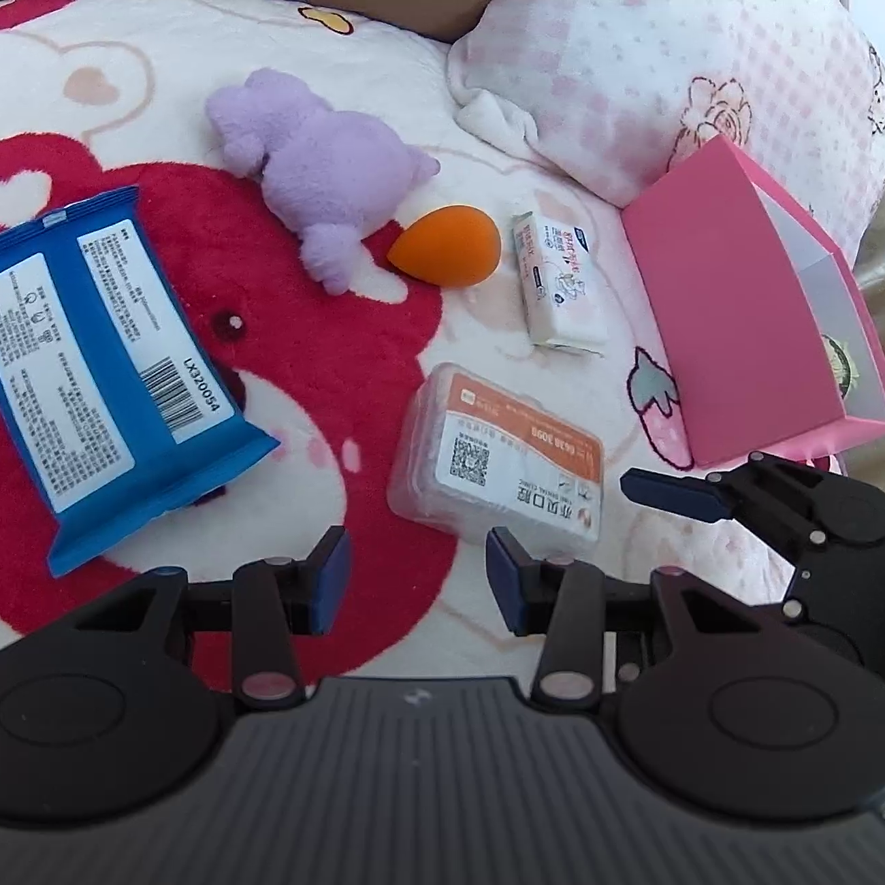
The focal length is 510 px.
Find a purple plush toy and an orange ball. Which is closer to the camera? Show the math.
Purple plush toy: at (340, 173), depth ≈ 19.1 cm
Orange ball: at (453, 247), depth ≈ 22.5 cm
Depths: 19.1 < 22.5
Closer to the camera: purple plush toy
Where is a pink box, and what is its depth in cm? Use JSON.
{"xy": [744, 278], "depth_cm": 25.4}
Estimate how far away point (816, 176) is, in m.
0.37
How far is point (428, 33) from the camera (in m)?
0.31
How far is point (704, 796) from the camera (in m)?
0.04
